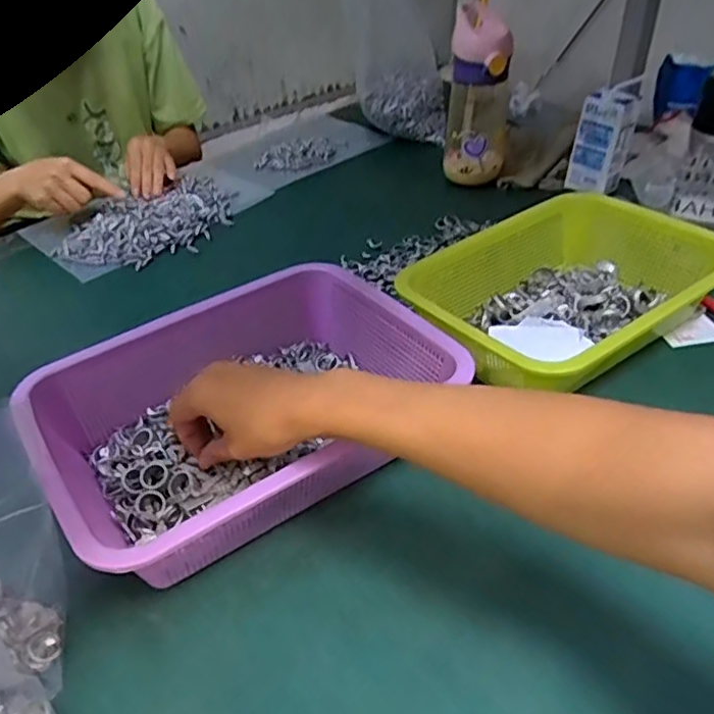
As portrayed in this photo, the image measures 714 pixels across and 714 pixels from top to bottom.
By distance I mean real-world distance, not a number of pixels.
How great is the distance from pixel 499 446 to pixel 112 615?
278 millimetres

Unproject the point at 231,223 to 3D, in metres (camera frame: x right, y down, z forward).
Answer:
(-0.171, -0.176, 0.853)

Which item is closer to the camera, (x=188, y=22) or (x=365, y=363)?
(x=365, y=363)

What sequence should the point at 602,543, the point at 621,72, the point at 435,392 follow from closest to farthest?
the point at 602,543 < the point at 435,392 < the point at 621,72

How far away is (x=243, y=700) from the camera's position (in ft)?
1.140

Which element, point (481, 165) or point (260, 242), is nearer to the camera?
point (260, 242)

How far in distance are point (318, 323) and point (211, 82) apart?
176.7 cm

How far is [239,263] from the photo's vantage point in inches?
30.35

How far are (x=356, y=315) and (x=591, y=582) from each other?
0.945 feet

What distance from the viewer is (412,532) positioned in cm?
44.0

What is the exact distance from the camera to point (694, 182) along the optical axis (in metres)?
0.718

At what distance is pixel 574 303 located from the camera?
613 millimetres

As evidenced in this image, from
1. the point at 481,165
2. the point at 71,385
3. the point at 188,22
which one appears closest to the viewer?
the point at 71,385

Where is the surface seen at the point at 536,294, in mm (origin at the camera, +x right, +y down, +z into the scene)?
(173, -59, 638)

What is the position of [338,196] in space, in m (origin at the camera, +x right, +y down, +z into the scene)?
(-0.029, -0.220, 0.902)

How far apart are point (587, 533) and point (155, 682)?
26.5 centimetres

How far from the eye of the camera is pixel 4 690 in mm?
338

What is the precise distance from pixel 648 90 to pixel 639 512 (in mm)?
2665

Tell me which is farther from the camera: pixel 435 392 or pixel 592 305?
pixel 592 305

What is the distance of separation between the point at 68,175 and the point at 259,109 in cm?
154.1

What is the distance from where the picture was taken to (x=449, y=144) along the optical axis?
0.900 metres

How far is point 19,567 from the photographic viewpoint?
14.67 inches

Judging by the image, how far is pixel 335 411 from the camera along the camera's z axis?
34.4 centimetres
